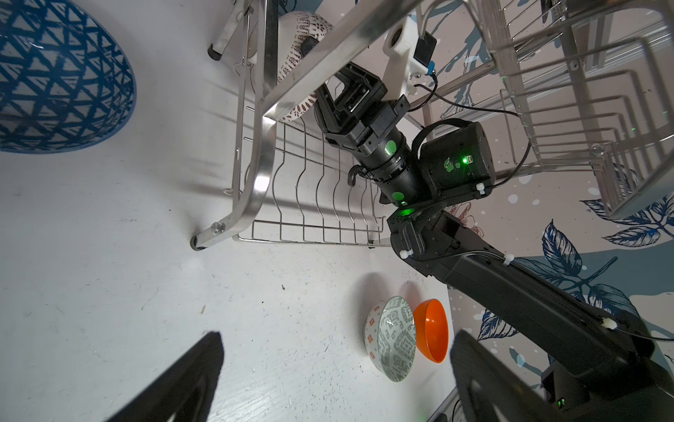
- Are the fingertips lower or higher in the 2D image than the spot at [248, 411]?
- higher
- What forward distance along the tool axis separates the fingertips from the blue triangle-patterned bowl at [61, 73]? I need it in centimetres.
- approx. 16.0 cm
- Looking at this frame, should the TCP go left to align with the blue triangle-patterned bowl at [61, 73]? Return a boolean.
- true
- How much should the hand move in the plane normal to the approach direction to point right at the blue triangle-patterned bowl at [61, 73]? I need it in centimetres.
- 22.2 cm to the left and 9.2 cm up
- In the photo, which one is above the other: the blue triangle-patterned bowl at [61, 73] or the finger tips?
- the blue triangle-patterned bowl at [61, 73]
